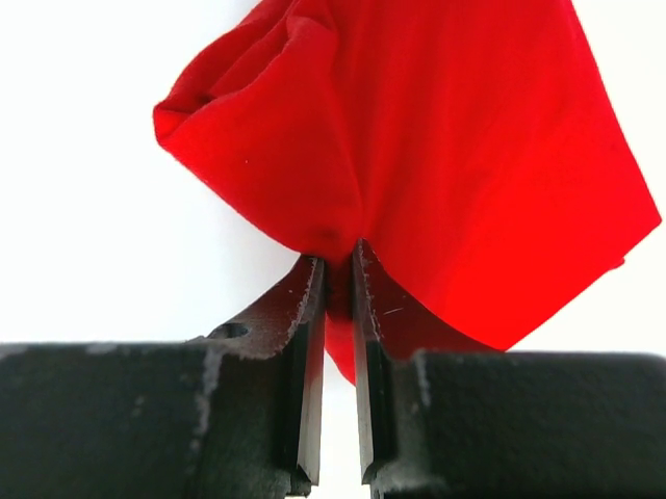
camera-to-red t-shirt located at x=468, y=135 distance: 20.8 cm.
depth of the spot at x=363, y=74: 17.6 cm.
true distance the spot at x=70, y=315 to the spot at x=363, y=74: 17.6 cm.
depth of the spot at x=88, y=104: 17.6 cm.
